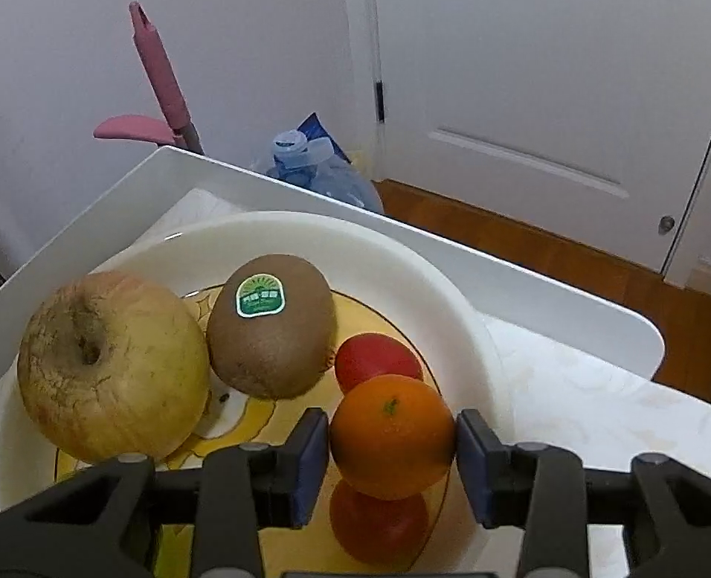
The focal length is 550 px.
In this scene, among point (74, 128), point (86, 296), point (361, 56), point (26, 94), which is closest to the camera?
point (86, 296)

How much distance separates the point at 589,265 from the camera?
1214 mm

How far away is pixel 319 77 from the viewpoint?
44.82 inches

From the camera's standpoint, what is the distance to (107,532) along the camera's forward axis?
64 mm

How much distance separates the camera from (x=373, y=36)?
1143mm

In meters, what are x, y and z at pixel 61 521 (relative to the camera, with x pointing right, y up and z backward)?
(-0.047, -0.036, -0.072)

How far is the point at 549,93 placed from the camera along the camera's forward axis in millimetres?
1020

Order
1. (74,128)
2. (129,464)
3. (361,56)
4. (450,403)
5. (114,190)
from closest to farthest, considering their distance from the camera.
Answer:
(129,464)
(450,403)
(114,190)
(74,128)
(361,56)

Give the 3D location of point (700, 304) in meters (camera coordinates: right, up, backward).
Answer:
(0.800, -0.034, -1.108)

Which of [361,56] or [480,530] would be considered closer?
[480,530]

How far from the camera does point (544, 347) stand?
0.221 m

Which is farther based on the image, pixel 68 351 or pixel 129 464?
pixel 68 351

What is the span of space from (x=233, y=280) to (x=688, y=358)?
112.1cm

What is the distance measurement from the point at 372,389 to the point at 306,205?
13.6 cm

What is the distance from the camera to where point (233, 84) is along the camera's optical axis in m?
0.927

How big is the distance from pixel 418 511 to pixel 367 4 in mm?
1149

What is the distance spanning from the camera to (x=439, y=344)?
210 mm

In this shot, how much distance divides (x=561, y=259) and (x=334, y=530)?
3.867 feet

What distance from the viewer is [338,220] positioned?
0.238 m

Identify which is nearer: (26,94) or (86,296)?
(86,296)

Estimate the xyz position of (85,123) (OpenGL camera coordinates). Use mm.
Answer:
(-386, 236, -698)

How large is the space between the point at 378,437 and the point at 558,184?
116.9 centimetres

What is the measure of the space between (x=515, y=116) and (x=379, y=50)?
0.338 meters
